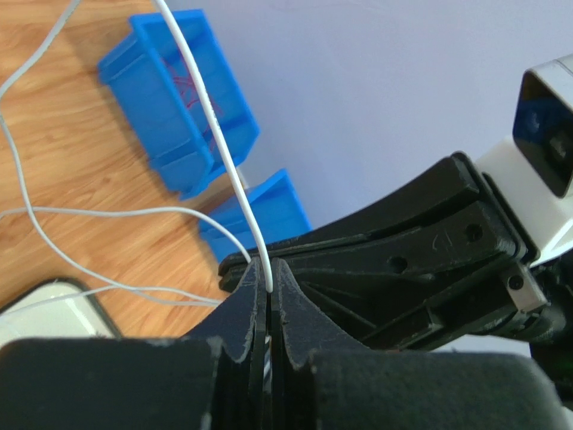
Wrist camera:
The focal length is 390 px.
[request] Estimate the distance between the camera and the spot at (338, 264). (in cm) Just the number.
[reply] 17.5
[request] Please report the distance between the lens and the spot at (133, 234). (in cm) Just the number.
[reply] 52.6
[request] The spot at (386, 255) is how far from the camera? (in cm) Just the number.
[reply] 17.0
